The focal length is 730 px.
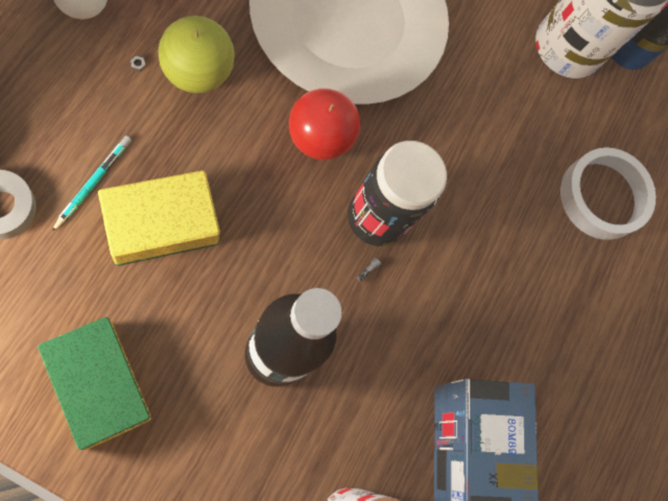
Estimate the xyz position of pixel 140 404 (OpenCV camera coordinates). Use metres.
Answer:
(-0.162, 0.129, 0.605)

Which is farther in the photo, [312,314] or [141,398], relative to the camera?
[141,398]

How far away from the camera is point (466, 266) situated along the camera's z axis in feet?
2.40

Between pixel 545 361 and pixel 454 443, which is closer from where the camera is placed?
pixel 454 443

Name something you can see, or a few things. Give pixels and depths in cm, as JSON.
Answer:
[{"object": "pen", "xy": [93, 182], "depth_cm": 67.5}, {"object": "bottle", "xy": [293, 337], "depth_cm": 48.6}, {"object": "jar", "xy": [397, 193], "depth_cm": 59.7}]

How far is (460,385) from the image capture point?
627 millimetres

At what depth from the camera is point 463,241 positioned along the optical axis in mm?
739

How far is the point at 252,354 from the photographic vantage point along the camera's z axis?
59.8 centimetres

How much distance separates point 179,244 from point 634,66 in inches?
21.46

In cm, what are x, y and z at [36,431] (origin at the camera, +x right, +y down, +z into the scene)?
(-25.7, 15.6, 61.9)

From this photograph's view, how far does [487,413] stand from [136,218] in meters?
0.35

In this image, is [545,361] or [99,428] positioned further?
[545,361]

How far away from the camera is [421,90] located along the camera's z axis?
0.77 metres

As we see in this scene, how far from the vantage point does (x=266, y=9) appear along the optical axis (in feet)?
2.46

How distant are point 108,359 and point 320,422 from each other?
199 millimetres

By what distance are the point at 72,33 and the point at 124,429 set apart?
15.45 inches

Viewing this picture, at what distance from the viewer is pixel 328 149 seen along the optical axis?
0.69 metres

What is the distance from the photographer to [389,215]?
62.7cm
